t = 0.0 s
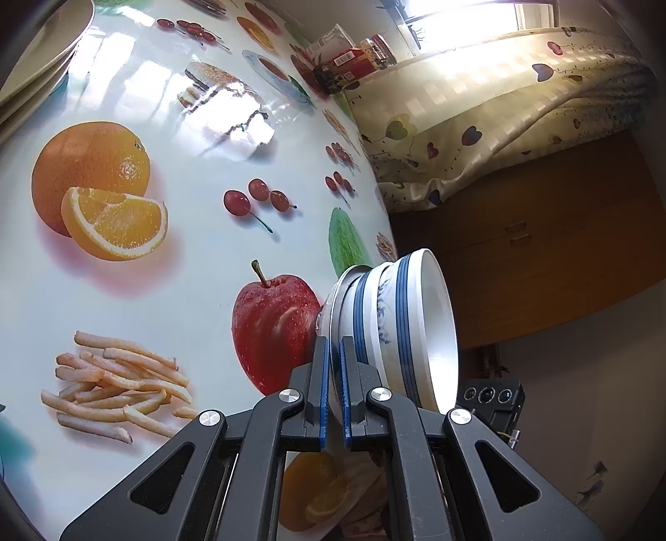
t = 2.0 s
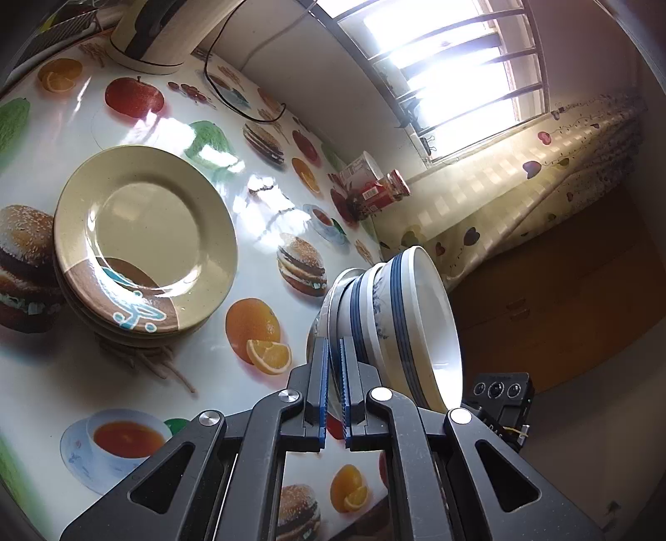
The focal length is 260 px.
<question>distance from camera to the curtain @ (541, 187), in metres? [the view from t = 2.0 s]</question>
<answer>0.527</answer>
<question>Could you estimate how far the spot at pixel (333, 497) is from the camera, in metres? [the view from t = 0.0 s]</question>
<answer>0.139</answer>
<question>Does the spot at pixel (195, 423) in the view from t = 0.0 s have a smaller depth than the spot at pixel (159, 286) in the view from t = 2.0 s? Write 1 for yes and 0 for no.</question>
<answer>1</answer>
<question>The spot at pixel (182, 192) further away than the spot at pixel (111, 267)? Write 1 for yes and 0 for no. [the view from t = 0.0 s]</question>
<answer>1</answer>
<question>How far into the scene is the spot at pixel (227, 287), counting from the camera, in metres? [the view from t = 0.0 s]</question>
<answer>0.127</answer>
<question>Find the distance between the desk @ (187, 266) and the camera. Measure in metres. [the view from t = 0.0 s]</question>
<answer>0.109</answer>
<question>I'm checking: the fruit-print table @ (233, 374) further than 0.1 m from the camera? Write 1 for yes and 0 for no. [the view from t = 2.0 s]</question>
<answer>1</answer>
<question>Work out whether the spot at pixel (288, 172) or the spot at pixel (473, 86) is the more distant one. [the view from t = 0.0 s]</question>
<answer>spot at pixel (473, 86)</answer>
